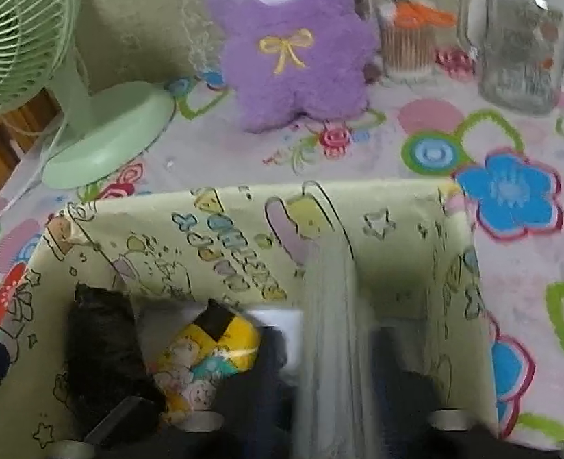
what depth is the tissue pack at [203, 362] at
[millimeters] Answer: 196 mm
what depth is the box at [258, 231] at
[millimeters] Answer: 186 mm
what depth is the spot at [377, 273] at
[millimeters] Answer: 193 mm
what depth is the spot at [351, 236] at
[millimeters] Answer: 178 mm
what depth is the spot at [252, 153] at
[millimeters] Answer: 357 mm
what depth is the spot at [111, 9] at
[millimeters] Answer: 427 mm
